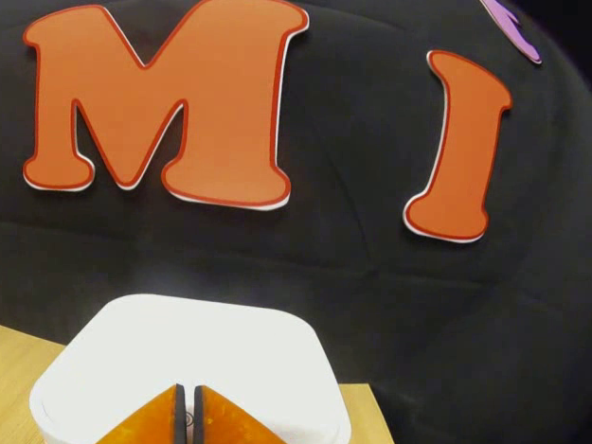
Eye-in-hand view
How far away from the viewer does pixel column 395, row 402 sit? Seen from the camera, pixel column 395, row 402 lies at a depth of 19.8 in.
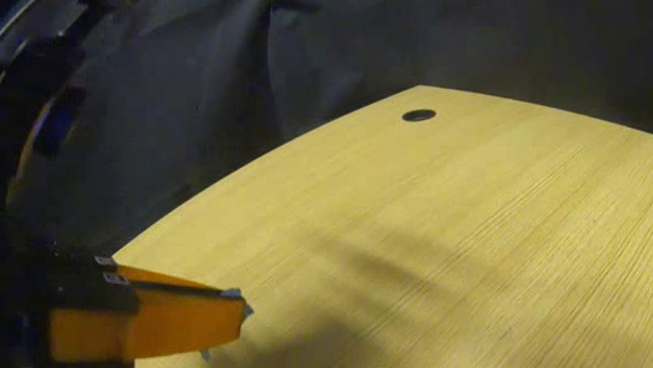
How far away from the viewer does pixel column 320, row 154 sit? Seen from the camera, pixel column 320, row 154 lies at a depth of 25.4 in.
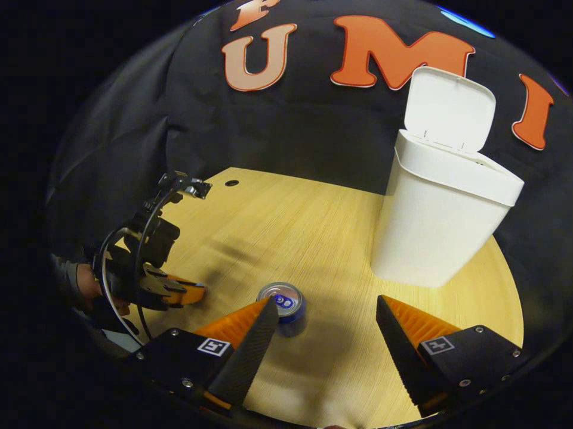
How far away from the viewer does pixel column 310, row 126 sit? Seen from the camera, pixel column 310, row 126 lies at a depth of 19.9 in.
